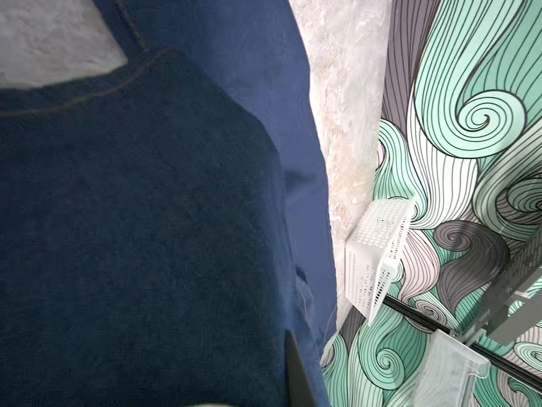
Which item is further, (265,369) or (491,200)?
(491,200)

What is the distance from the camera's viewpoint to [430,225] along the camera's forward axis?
658 mm

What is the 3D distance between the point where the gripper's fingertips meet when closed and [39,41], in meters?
0.17

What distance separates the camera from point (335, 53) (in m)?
0.31

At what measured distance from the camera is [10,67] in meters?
0.11

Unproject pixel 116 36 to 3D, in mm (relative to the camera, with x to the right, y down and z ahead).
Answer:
(-90, -91, 136)

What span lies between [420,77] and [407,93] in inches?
1.38

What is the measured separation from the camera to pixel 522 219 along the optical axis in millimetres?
500

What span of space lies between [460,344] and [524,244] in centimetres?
47.2

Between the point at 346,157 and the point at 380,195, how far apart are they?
0.32m

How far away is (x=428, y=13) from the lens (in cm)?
40.0

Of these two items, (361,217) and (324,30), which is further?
(361,217)

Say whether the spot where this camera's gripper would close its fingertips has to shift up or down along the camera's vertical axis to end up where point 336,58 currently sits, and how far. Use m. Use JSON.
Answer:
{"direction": "up", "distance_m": 0.241}

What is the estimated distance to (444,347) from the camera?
2.530 ft

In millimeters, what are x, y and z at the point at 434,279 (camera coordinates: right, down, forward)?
(567, 247, 768)

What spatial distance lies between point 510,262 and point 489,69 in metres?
0.41

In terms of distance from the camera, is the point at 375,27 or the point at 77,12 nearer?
the point at 77,12

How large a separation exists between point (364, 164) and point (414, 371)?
0.79 meters

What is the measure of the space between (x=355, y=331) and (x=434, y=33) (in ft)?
3.15

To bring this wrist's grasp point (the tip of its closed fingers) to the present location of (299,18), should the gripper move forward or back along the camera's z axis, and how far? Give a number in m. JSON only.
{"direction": "forward", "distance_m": 0.148}

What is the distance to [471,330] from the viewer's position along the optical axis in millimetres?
749

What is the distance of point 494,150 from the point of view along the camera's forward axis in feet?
1.51

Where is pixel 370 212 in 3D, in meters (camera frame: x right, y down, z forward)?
(0.285, 0.024, 0.647)

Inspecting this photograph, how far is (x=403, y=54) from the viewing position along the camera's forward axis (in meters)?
0.45

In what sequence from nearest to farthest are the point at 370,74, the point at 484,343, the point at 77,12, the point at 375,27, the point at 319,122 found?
1. the point at 77,12
2. the point at 319,122
3. the point at 375,27
4. the point at 370,74
5. the point at 484,343

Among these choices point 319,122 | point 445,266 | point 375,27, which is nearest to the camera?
point 319,122

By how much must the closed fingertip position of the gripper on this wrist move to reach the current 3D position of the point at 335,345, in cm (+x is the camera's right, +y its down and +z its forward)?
(26.7, 50.2, 83.9)
